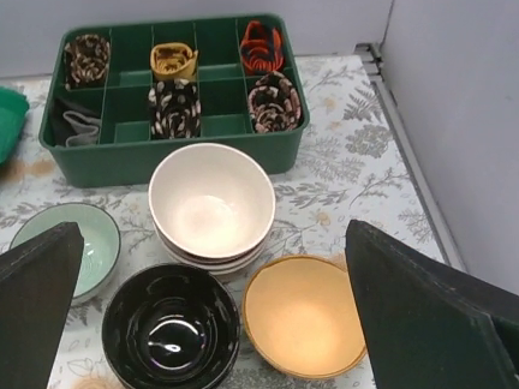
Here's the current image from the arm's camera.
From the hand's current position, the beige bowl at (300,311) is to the right.
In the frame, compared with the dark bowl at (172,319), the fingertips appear higher.
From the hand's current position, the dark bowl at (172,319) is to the left.
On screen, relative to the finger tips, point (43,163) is higher.
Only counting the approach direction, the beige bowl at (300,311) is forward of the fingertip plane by 11.0 cm.
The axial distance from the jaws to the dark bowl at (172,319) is 9.2 cm.
